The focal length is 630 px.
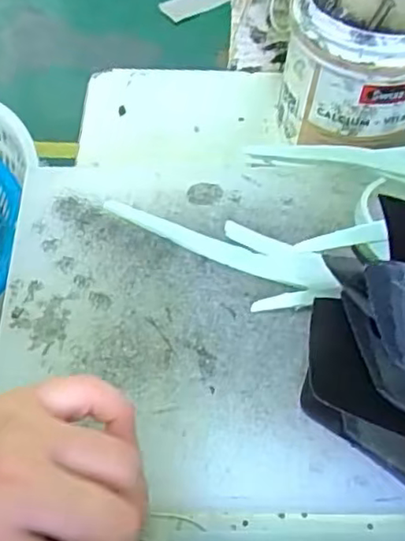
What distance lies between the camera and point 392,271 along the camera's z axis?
6.79 inches

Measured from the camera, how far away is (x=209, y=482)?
0.272 meters

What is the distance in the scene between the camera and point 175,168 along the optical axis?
0.392 metres

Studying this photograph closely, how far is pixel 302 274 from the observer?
0.328 m

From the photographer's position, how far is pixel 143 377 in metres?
0.301

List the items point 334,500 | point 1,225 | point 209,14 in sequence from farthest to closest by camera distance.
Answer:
point 209,14 > point 1,225 > point 334,500

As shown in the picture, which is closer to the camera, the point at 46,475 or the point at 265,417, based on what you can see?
the point at 46,475

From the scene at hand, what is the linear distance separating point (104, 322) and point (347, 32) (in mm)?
197

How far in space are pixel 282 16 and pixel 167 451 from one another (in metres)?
0.306

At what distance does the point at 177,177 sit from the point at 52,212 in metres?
0.077

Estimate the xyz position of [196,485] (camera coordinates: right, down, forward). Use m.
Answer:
(-0.003, 0.095, 0.272)

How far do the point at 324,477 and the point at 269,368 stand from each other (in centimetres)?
5.7

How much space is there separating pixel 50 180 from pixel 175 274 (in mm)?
98

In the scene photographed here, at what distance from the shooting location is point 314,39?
0.363 m

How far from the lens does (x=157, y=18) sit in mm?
1746

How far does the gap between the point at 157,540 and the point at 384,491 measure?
0.104 meters

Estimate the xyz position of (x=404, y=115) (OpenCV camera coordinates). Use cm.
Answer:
(11.8, -9.0, 39.2)

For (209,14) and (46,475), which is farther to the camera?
(209,14)

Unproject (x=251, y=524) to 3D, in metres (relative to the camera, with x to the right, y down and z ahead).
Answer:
(0.023, 0.120, 0.292)

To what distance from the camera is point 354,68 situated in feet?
1.180

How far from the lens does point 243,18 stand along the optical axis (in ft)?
1.462

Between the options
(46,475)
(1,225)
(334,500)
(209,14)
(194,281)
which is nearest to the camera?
(46,475)
